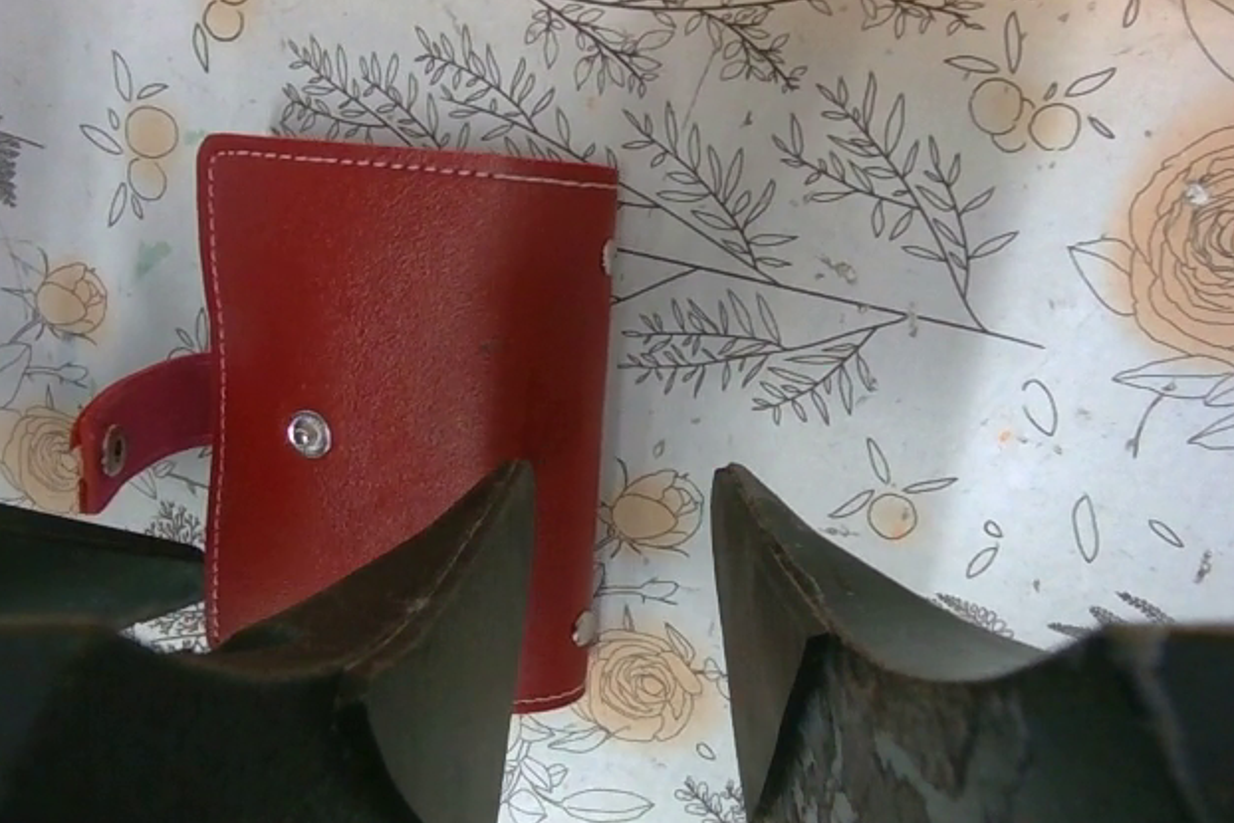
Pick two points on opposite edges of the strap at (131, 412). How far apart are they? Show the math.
Real size ≈ 1.7 cm
Endpoints: (113, 383), (161, 459)
Size in pixels = √((161 − 113)² + (459 − 383)²) = 90 px
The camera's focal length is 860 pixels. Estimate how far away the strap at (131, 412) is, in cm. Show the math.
Distance = focal length × real size / size in pixels = 860 × 1.7 / 90 = 16.2 cm
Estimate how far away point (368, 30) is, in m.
0.17
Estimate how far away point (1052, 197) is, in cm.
14.9
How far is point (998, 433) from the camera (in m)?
0.16
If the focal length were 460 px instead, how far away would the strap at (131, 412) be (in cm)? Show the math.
Distance = focal length × real size / size in pixels = 460 × 1.7 / 90 = 8.7 cm
